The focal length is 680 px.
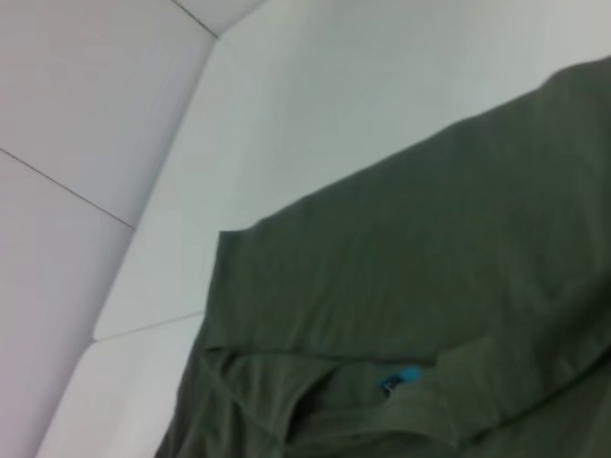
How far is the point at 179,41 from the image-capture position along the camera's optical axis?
119.3cm

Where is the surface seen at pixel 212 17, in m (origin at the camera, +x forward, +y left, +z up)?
(1.221, 0.161, 0.368)

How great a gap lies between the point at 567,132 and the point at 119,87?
800 millimetres

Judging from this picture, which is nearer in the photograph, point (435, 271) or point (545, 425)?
point (545, 425)

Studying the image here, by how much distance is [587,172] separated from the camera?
43.0 centimetres

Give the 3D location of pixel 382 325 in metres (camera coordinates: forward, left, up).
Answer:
(0.497, -0.056, -0.071)

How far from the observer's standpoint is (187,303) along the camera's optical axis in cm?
77.8

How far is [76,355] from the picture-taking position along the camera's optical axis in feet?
3.14

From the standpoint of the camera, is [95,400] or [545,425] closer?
[545,425]

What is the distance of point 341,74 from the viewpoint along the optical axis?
0.80m

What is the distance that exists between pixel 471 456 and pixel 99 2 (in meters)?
0.95

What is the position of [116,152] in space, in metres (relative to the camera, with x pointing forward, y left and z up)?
(1.069, 0.288, 0.116)

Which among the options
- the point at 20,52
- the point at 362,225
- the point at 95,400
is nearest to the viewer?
the point at 362,225

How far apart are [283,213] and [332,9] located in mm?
363

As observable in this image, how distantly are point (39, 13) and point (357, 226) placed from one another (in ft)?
2.25

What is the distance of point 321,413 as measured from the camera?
49.6cm

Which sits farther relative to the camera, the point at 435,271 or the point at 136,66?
the point at 136,66

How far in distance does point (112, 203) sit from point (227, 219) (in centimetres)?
30.1

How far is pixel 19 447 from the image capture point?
0.89 meters

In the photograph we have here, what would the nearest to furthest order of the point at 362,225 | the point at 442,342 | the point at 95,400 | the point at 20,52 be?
the point at 442,342, the point at 362,225, the point at 95,400, the point at 20,52

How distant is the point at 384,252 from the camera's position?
1.775 feet

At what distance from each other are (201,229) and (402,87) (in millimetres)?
322

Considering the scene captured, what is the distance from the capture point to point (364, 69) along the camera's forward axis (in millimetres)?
762
